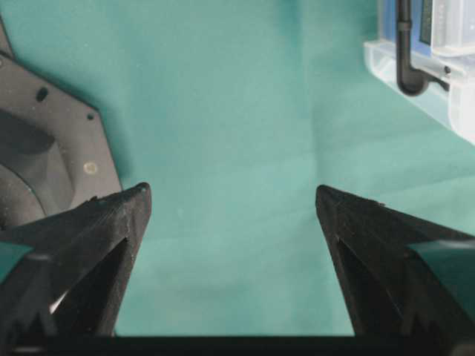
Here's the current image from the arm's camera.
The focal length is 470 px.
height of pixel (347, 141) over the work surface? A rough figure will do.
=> 0 cm
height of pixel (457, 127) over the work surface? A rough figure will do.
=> 15 cm
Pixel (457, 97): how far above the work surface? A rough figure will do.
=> 15 cm
